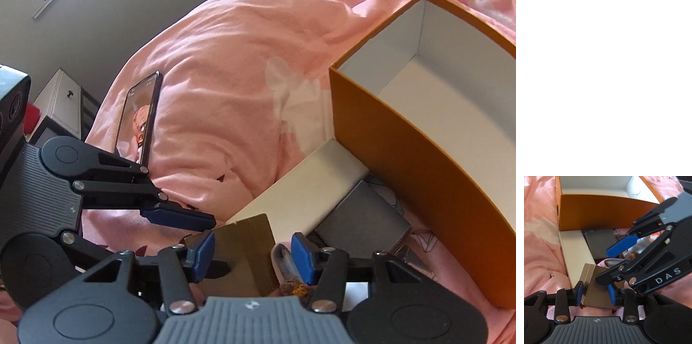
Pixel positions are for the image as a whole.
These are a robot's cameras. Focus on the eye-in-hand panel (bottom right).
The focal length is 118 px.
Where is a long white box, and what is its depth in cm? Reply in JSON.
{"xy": [574, 251], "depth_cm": 26.1}
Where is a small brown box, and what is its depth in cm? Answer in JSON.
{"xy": [596, 292], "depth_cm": 14.9}
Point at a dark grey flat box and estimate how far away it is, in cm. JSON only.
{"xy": [599, 242], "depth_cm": 27.8}
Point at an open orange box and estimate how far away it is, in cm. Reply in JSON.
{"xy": [599, 213], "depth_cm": 25.6}
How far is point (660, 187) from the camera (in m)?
0.389
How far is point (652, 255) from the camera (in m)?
0.094
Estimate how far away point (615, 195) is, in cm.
41.3
